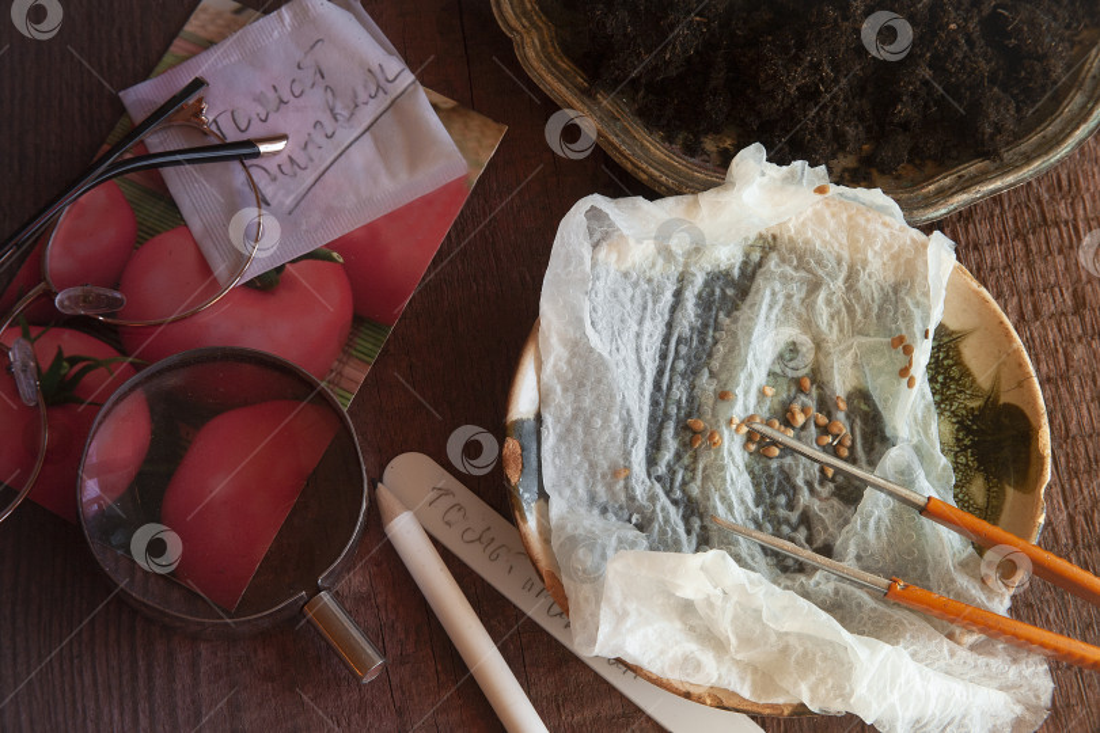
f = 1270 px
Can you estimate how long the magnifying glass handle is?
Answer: Roughly 2.4 cm.
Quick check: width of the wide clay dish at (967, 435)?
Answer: Somewhere near 12.9 cm.
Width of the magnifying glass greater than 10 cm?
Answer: No
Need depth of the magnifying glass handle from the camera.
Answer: Maybe 30.1 cm.
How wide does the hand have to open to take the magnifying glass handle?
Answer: Somewhere near 0.8 cm.
